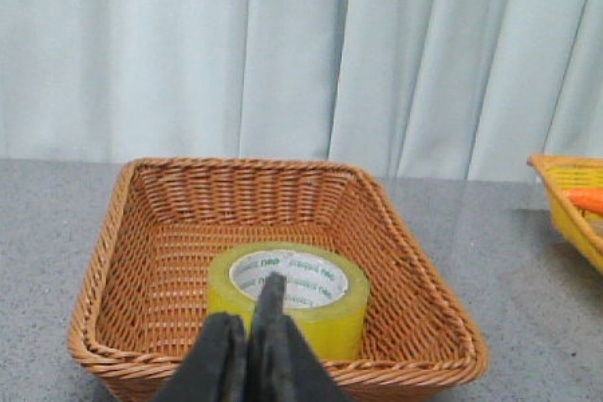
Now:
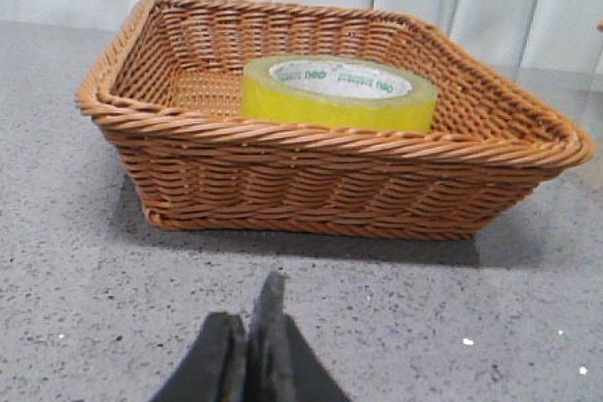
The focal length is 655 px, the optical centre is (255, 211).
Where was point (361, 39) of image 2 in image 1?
[316, 188]
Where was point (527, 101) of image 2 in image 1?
[442, 296]
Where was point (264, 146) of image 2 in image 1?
hidden
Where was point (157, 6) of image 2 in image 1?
[137, 170]
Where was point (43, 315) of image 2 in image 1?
out of view
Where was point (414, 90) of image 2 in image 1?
[349, 290]
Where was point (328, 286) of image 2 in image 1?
out of view
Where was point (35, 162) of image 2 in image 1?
[33, 354]
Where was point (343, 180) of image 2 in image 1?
hidden
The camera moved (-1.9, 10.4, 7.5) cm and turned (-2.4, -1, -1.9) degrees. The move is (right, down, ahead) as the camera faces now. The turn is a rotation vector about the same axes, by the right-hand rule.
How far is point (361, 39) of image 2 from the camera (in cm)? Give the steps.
Match in image 1: (316, 188)
Lens distortion: small
With the camera's turn undone = (316, 188) rotated by (2.4, 1, 1.9) degrees = (329, 163)
Disparity in y = 163 - 39 = 124 px
Pixels from centre = 163 - 211 = -48 px
Depth = (focal length * move down - pixels from centre * move ahead) / disparity = (655 * 10.4 - (-48) * 7.5) / 124 = (6812 - (-360)) / 124 = 7172 / 124 = 57.8 cm
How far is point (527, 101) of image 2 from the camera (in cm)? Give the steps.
Match in image 1: (442, 296)
Lens distortion: small
With the camera's turn undone = (442, 296) rotated by (2.4, 1, 1.9) degrees = (451, 275)
Disparity in y = 275 - 101 = 174 px
Pixels from centre = 275 - 211 = 64 px
Depth = (focal length * move down - pixels from centre * move ahead) / disparity = (655 * 10.4 - 64 * 7.5) / 174 = (6812 - 480) / 174 = 6332 / 174 = 36.4 cm
